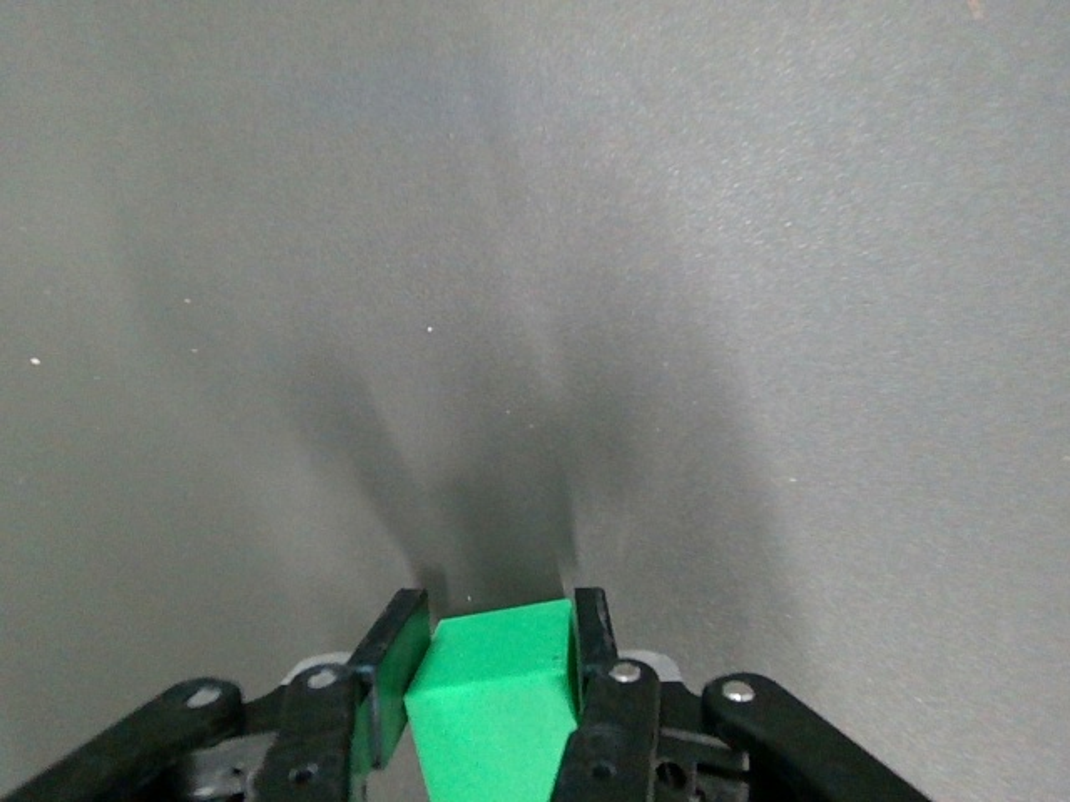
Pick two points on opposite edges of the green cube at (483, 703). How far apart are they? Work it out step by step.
Physical size ≈ 3.4 cm
Edge pixels: (407, 707), (572, 699)
Apparent size = √((572 - 407)² + (707 - 699)²) = 165 px
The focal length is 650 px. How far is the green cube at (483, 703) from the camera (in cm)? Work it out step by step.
Depth = focal length · physical size / apparent size = 650 · 3.4 / 165 = 13.4 cm
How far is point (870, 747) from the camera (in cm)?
16.5
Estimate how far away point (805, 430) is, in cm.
15.6
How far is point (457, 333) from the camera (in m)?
0.166
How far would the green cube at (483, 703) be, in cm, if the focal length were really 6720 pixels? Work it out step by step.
Depth = focal length · physical size / apparent size = 6720 · 3.4 / 165 = 138.5 cm
